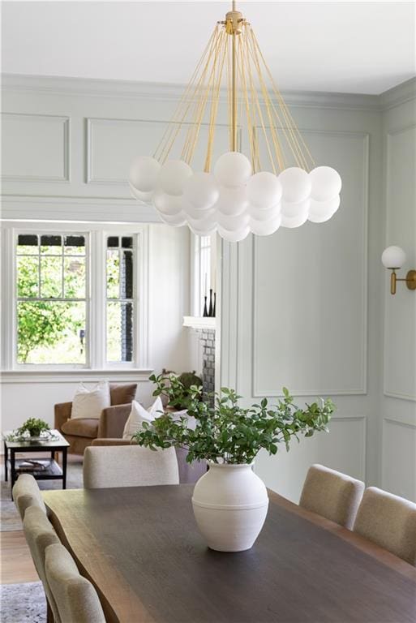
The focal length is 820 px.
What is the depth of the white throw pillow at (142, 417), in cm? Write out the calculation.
Edge pixels: (122, 433), (162, 402)
Actual span ≈ 37.3 cm
Span in pixels = √((162 - 122)² + (433 - 402)²) = 51 px
Depth = focal length × actual span / span in pixels = 820 × 37.3 / 51 = 599.7 cm
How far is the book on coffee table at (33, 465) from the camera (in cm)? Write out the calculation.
Edge pixels: (17, 465), (49, 465)
Actual span ≈ 27.1 cm
Span in pixels = 49 - 17 = 32 px
Depth = focal length × actual span / span in pixels = 820 × 27.1 / 32 = 694.4 cm
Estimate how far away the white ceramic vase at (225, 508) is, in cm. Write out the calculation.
Edge pixels: (229, 464), (229, 552)
Actual span ≈ 28.0 cm
Span in pixels = 552 - 464 = 88 px
Depth = focal length × actual span / span in pixels = 820 × 28.0 / 88 = 260.9 cm
